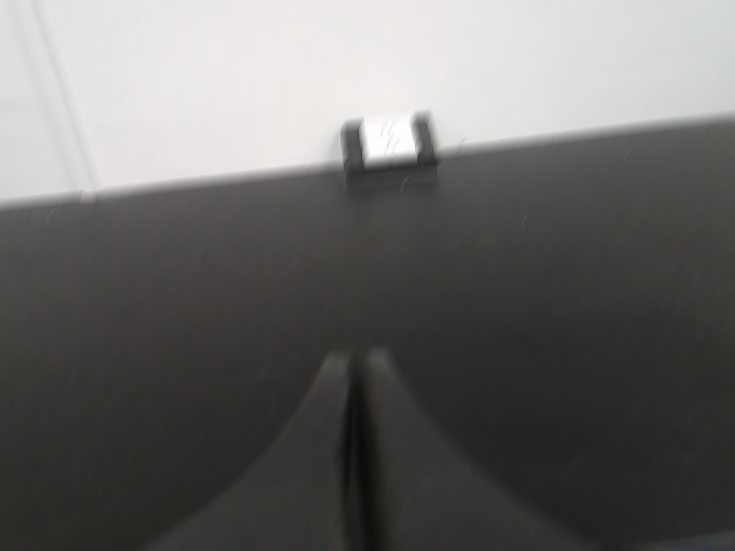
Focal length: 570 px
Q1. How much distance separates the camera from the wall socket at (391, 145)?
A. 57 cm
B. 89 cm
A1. B

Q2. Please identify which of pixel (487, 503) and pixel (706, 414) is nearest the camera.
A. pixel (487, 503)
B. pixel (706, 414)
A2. A

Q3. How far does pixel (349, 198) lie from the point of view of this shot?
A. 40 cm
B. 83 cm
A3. B

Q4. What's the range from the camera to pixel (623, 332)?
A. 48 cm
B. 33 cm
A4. A

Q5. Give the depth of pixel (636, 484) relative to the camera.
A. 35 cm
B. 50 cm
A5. A

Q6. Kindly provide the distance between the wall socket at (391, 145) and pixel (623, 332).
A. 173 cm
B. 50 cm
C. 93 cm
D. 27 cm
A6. B

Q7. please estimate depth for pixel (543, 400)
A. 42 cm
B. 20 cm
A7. A

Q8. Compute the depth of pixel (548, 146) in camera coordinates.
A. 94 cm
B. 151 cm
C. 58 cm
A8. A

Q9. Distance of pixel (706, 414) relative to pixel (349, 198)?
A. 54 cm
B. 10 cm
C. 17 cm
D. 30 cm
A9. A

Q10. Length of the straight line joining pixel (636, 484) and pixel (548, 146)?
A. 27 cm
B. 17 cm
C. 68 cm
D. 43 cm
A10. C

